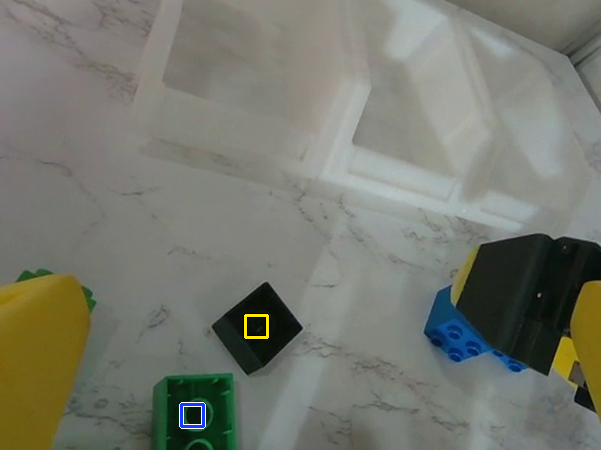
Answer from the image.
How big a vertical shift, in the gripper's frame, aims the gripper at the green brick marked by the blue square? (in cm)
13.1 cm down.
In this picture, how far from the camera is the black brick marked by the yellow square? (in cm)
About 24.5 cm.
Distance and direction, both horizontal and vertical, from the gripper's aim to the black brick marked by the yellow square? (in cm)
3.7 cm to the left / 12.4 cm down.
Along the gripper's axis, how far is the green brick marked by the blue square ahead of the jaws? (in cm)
About 5.7 cm.
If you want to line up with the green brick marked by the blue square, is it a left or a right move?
Left.
